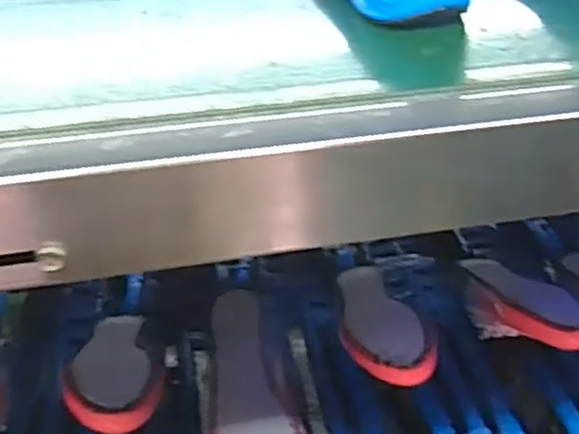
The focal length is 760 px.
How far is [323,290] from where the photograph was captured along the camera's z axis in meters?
0.943

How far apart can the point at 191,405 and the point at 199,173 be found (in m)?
0.243

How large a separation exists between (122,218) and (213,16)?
245mm

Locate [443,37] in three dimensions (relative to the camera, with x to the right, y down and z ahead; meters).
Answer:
(0.114, -0.133, 0.550)

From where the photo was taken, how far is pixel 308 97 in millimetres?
505

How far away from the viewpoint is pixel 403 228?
1.061 m

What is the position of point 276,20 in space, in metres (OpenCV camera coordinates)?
(-0.011, -0.164, 0.629)

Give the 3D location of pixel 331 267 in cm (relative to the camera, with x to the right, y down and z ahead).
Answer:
(5.4, 6.3, 97.0)

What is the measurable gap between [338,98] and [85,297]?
57.7 centimetres

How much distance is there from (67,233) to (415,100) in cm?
42.4

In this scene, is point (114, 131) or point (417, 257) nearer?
point (114, 131)

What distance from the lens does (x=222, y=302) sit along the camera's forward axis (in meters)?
0.819

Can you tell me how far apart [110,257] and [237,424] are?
0.212 m

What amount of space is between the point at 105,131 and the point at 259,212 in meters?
0.368

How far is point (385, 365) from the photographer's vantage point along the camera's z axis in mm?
720

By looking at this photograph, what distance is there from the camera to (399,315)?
0.775 metres

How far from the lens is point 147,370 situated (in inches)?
28.48

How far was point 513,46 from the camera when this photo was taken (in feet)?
2.571

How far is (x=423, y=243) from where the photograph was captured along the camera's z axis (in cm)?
103.1
